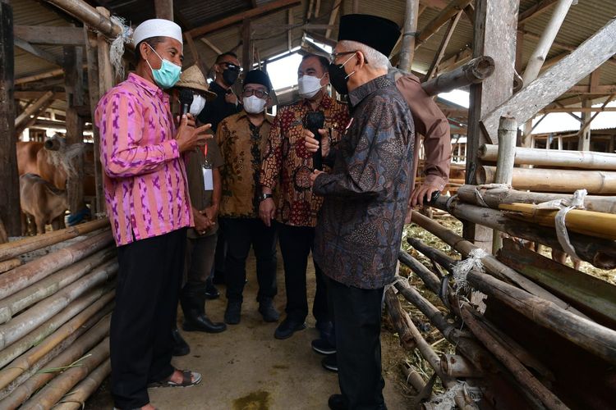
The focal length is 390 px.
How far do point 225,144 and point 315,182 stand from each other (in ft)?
5.51

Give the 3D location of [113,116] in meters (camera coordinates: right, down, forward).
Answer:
(-0.97, -0.44, 1.94)

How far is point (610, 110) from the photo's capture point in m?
10.4

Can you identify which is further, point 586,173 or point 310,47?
point 310,47

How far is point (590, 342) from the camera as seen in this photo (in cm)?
112

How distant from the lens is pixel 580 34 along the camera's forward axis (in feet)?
21.9

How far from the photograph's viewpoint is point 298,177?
292 centimetres

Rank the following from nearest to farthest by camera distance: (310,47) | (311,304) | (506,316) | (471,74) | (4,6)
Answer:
(506,316) < (471,74) < (4,6) < (311,304) < (310,47)

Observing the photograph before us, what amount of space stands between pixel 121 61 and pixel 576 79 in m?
2.82

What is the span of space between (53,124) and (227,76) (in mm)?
9535

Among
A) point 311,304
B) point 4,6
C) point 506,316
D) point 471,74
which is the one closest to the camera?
point 506,316

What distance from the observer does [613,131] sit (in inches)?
556

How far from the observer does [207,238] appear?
3186 millimetres

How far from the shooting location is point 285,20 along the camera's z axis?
37.4 ft

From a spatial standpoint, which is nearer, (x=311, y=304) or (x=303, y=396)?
(x=303, y=396)

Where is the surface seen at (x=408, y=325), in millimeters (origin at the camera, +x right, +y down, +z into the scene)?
(753, 907, 2918)

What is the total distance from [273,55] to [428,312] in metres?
13.6

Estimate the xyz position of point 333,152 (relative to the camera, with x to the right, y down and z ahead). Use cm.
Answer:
(15, -30, 224)

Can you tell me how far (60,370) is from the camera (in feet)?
6.89

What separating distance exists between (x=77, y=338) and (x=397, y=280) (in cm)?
236

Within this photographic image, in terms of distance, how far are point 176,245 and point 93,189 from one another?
4.34 metres

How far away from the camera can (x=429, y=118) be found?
2490mm
